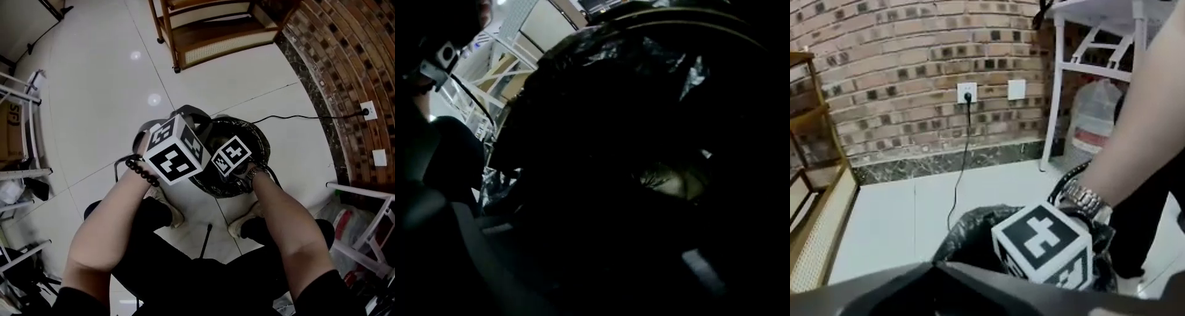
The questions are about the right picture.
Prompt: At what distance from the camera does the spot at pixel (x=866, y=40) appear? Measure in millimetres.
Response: 526 mm

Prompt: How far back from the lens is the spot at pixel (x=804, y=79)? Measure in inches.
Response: 18.3 in

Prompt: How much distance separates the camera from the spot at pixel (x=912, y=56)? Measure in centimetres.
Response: 63.0 cm

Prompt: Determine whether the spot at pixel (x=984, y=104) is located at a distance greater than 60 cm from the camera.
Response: yes

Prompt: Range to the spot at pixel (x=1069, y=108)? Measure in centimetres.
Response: 100.6 cm

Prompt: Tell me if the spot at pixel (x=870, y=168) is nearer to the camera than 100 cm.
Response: yes

